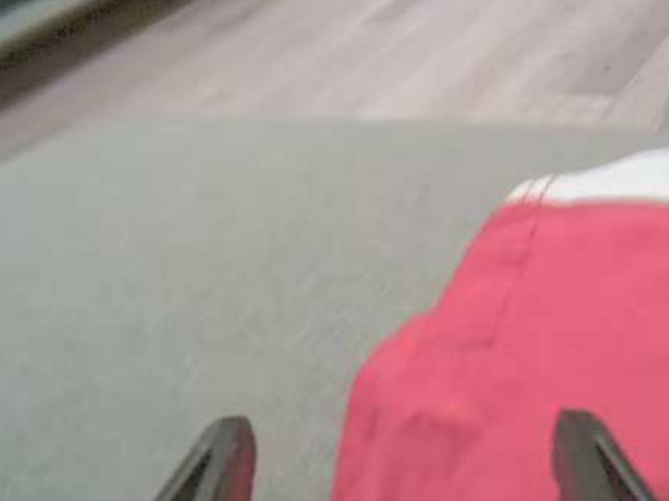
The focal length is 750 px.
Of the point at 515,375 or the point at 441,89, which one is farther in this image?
the point at 441,89

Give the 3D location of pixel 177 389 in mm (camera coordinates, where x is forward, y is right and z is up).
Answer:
(246, -51, -45)

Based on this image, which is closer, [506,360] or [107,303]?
[506,360]

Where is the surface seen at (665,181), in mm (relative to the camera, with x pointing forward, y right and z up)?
(169, 74, 16)

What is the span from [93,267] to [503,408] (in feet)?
0.802

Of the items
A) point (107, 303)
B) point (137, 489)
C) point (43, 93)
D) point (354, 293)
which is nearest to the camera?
point (137, 489)

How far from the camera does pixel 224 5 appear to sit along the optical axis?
7.454 ft

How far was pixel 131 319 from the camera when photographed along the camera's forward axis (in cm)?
29.3

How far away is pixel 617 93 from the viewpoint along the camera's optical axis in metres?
1.195

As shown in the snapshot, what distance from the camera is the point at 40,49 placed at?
7.911ft

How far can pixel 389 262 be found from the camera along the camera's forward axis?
0.904ft

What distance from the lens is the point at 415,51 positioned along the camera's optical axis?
1.581 meters

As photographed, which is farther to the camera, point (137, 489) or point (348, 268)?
point (348, 268)

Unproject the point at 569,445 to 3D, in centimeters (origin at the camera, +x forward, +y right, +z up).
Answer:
(9.6, 3.1, -2.6)

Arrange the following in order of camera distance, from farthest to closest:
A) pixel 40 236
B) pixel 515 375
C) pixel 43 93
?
pixel 43 93 > pixel 40 236 > pixel 515 375

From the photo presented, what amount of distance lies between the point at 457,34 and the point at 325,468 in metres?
1.514

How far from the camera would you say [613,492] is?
0.087 metres

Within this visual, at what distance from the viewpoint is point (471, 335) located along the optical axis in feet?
0.540

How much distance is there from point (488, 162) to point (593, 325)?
19.1 centimetres

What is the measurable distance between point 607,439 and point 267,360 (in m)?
0.161

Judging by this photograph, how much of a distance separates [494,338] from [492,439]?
0.027 m

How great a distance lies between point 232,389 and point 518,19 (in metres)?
1.497

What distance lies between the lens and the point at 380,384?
16.9cm
